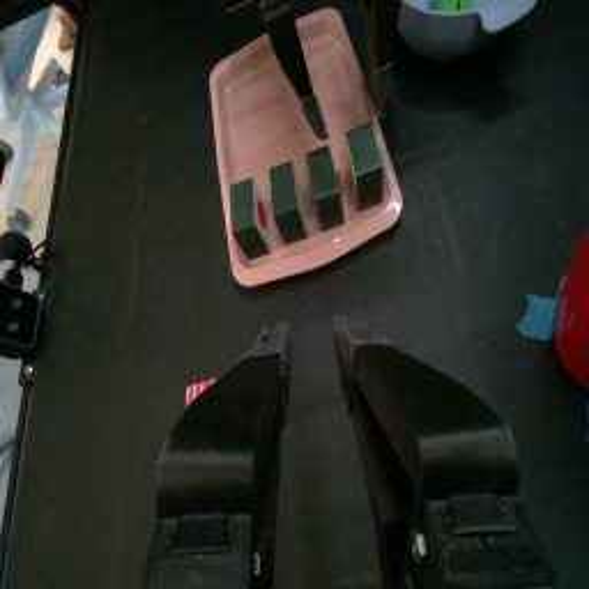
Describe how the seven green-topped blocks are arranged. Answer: There are only four, in a row.
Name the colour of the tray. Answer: The tray is pink.
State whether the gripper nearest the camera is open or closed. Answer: The gripper is open.
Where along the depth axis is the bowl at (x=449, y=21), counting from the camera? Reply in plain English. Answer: As far as I can tell, the bowl at (x=449, y=21) is 11.2 inches from the camera.
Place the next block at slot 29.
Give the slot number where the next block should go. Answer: Slot 29
